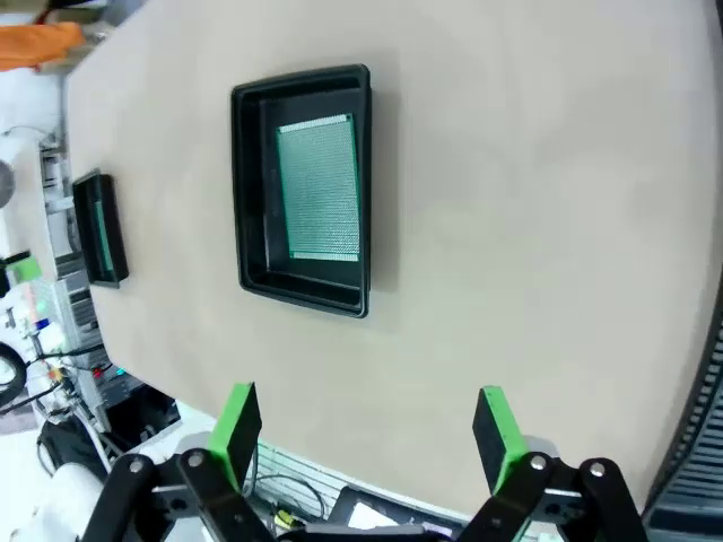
Checking: how far is point column 282, row 440 from my camera right now? around 46.8 centimeters
Point column 55, row 171 is how far from the camera? around 175.0 centimeters
Distance between point column 55, row 171 and point column 282, row 440 please around 221.8 centimeters
